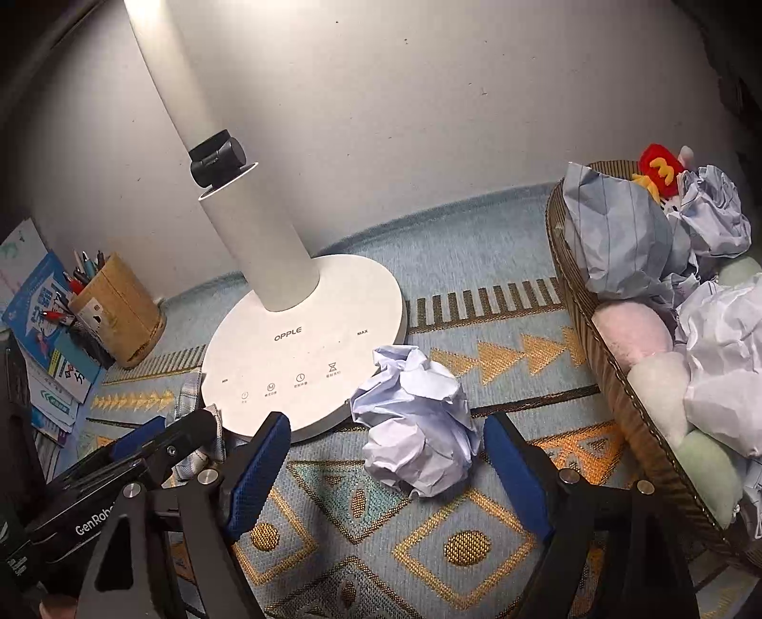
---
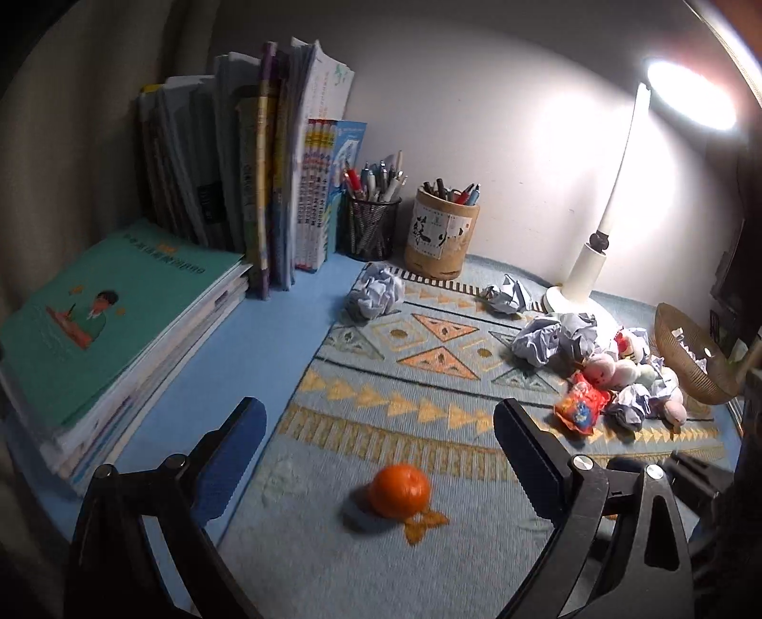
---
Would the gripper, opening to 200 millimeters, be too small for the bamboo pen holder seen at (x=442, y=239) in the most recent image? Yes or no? no
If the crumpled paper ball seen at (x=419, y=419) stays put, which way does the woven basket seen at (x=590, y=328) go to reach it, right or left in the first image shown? left
